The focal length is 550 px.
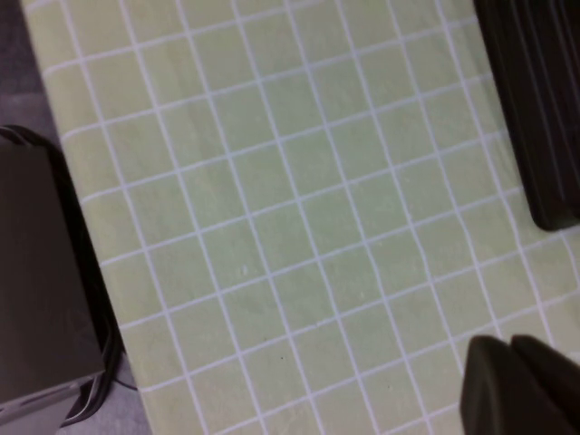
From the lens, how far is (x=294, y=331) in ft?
1.347

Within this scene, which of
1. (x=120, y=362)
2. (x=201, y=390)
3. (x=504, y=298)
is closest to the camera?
(x=201, y=390)

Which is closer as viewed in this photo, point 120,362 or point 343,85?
point 343,85

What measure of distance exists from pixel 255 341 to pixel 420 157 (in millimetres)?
194

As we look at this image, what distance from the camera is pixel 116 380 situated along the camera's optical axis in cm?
115.8

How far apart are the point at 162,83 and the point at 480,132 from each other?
253 mm

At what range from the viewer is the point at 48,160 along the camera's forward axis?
1051mm

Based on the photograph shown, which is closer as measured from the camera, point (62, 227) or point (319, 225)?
point (319, 225)

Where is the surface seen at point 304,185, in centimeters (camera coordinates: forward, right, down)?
(42.0, 1.2, -3.4)

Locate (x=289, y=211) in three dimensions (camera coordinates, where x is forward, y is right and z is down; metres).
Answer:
(0.416, 0.001, -0.014)

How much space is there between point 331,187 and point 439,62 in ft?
0.444

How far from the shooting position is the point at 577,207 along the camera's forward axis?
1.379 feet

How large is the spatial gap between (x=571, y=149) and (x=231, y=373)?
1.007 ft

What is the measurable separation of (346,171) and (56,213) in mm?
775

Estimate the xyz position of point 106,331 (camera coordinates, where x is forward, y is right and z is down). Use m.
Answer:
(1.080, -0.354, 0.198)

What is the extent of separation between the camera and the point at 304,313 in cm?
41.3

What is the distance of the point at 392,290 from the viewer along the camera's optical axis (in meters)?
0.426

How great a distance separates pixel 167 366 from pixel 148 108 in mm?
187

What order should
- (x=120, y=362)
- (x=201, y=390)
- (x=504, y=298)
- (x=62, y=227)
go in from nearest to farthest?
(x=201, y=390)
(x=504, y=298)
(x=62, y=227)
(x=120, y=362)

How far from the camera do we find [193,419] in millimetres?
394

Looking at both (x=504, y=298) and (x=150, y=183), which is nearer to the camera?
(x=150, y=183)

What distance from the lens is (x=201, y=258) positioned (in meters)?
0.403

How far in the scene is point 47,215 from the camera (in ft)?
3.304
